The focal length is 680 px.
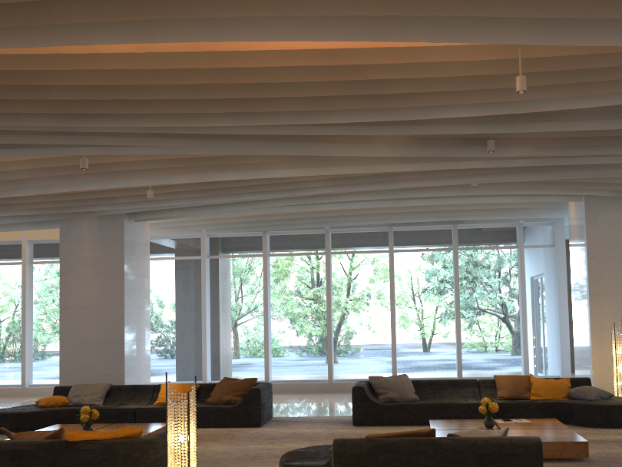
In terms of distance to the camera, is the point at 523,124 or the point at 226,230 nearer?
the point at 523,124

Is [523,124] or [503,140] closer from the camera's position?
[523,124]

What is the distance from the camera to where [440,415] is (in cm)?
940

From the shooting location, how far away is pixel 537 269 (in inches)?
562

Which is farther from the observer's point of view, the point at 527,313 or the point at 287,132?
the point at 527,313

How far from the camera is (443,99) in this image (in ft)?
21.5

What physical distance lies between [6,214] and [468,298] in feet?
29.9

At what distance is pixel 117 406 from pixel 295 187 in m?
4.24

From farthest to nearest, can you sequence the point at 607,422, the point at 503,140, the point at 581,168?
1. the point at 581,168
2. the point at 607,422
3. the point at 503,140

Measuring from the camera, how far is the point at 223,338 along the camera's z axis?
15.1 m

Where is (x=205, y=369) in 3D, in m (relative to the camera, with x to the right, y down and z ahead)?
(-2.30, 2.95, 14.83)

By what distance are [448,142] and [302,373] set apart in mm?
8043

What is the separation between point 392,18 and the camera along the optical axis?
4.88m

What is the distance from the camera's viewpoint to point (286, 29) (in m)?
4.86

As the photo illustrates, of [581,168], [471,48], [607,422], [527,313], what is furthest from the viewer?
[527,313]

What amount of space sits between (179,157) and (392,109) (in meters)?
3.58

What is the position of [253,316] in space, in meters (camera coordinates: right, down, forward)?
(-1.28, 1.83, 15.05)

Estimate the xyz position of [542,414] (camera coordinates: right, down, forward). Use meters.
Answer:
(3.24, 2.53, 9.23)

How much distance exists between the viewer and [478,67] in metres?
6.24

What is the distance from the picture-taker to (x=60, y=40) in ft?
16.2

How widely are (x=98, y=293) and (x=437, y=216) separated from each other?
674 cm

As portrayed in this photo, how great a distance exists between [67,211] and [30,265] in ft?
14.9

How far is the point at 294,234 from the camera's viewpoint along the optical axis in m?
15.1
